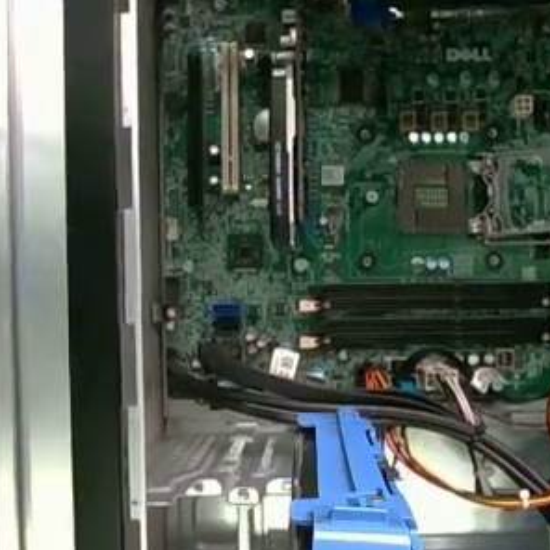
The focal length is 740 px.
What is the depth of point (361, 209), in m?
0.43
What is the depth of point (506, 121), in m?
0.43
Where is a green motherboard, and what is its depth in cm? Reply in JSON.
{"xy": [432, 186], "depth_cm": 43.0}
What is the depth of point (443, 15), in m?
0.43
